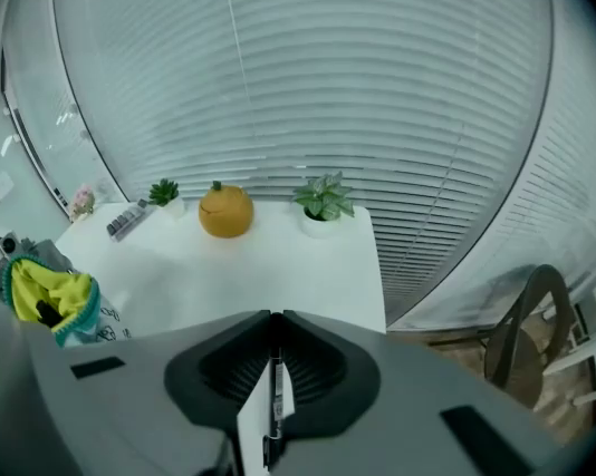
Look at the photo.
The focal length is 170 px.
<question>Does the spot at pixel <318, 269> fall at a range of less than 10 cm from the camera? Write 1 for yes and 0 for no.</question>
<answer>0</answer>
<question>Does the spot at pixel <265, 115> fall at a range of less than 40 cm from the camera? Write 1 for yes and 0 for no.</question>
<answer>1</answer>
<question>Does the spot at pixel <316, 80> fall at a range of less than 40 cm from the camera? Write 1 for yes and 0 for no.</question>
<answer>1</answer>
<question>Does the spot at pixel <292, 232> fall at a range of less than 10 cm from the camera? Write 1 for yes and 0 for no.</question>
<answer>0</answer>
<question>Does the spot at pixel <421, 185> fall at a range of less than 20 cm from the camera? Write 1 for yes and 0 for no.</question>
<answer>0</answer>
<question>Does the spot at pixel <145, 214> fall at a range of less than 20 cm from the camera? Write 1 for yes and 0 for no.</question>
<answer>0</answer>
